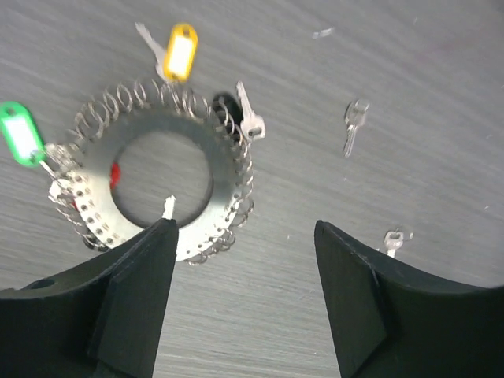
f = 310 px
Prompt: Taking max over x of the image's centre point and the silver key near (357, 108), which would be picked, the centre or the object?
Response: The object

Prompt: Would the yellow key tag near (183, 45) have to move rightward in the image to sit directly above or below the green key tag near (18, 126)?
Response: No

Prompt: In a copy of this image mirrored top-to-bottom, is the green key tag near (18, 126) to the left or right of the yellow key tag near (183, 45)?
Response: Left

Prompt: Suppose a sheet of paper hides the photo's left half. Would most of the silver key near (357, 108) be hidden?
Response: No

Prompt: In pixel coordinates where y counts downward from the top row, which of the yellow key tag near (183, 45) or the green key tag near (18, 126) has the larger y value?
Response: The green key tag

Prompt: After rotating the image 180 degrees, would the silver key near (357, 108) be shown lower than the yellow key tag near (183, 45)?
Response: No

